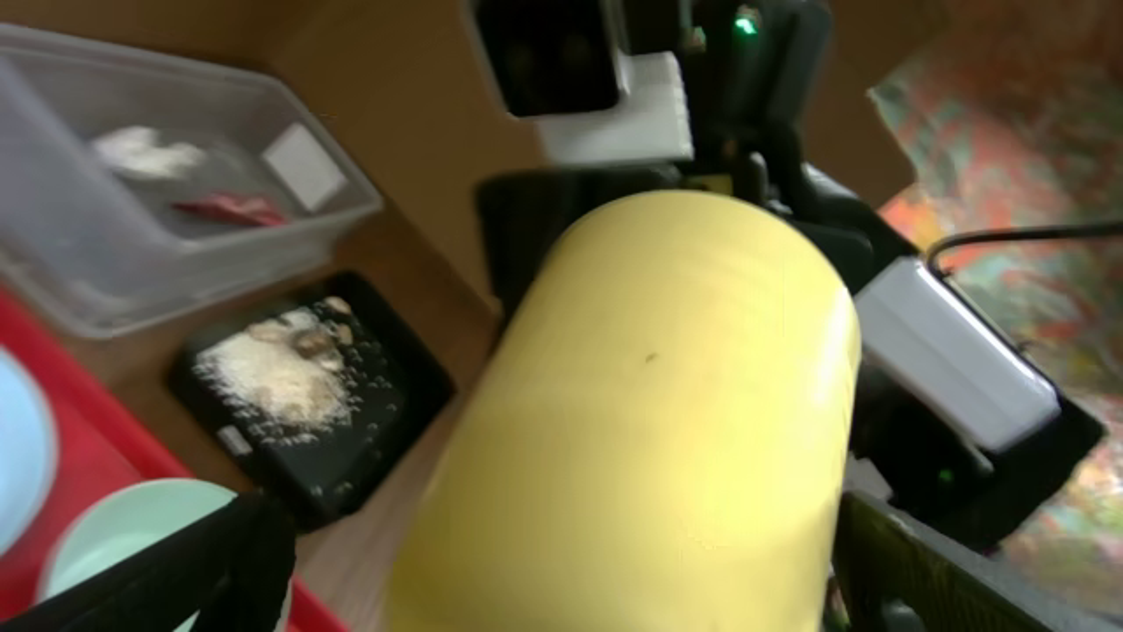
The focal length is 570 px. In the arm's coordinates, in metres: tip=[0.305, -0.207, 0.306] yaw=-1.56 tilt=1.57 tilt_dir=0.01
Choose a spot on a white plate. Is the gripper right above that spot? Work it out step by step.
White plate: pixel (28, 441)
Spot straight below the gripper: (556, 519)
Error right in the picture ≈ -0.102 m
Error up in the picture ≈ 0.176 m
Picture right, in the arm's axes = (cos(yaw), sin(yaw)) = (cos(-1.56), sin(-1.56)) = (0.011, -1.000)
Picture up, in the arm's axes = (-sin(yaw), cos(yaw)) = (1.000, 0.011)
Move = error right × picture right + error up × picture up = -0.102 × (0.011, -1.000) + 0.176 × (1.000, 0.011) = (0.175, 0.104) m
New position = tip + move = (0.305, -0.207) + (0.175, 0.104) = (0.480, -0.103) m
Distance to move = √(0.175² + 0.104²) = 0.204 m
Lined up (within 0.02 m)? 0.204 ≥ 0.02, so no
